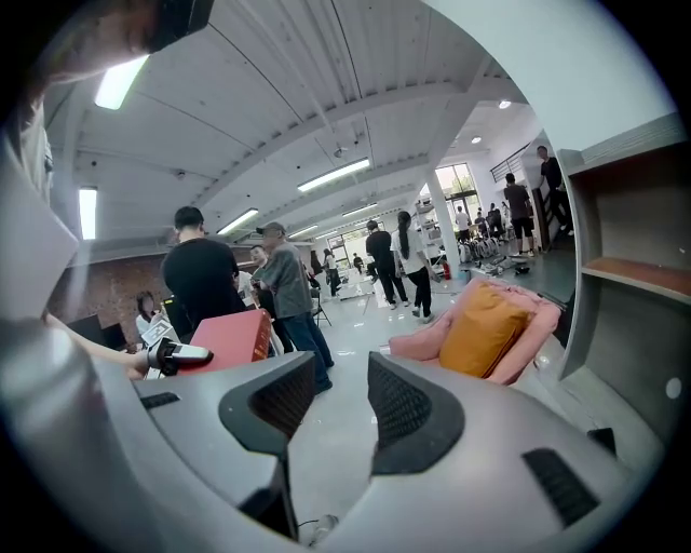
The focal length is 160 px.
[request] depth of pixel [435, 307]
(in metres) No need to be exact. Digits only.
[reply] 2.5
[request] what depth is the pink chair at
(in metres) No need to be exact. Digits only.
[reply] 0.9
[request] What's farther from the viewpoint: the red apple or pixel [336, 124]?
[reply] Red apple not visible
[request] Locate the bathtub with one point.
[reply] Not in this picture
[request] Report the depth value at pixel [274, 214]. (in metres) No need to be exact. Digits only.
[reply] 4.1
